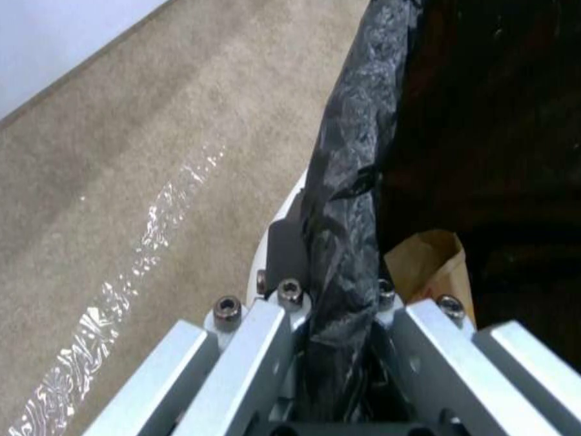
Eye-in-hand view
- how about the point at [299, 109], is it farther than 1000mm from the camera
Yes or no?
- No.
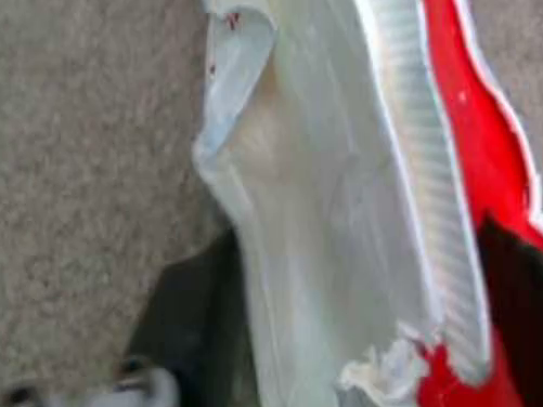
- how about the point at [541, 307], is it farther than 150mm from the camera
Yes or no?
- No.
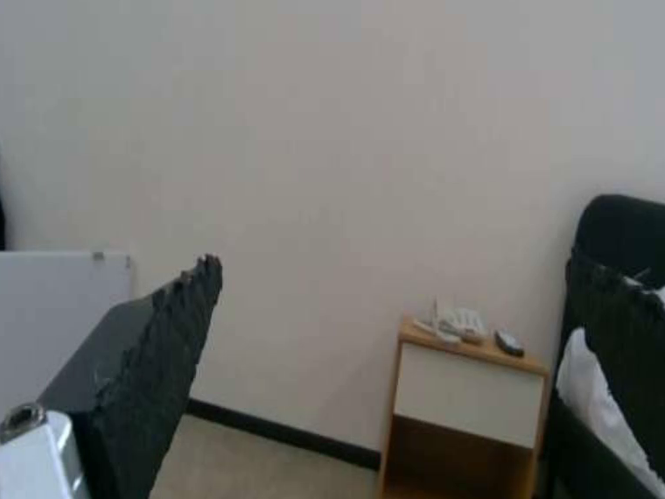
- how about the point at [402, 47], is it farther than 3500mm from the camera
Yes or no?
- No.
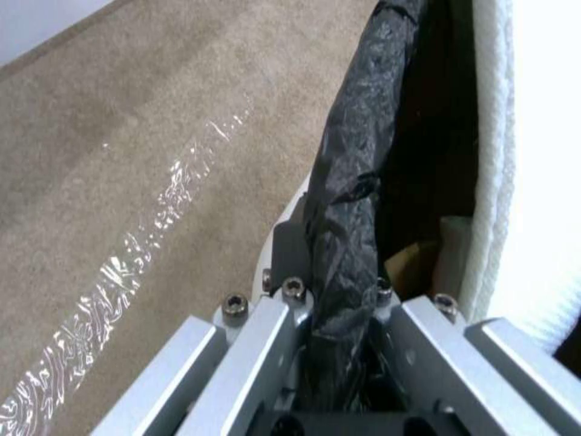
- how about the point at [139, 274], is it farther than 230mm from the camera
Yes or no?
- Yes.
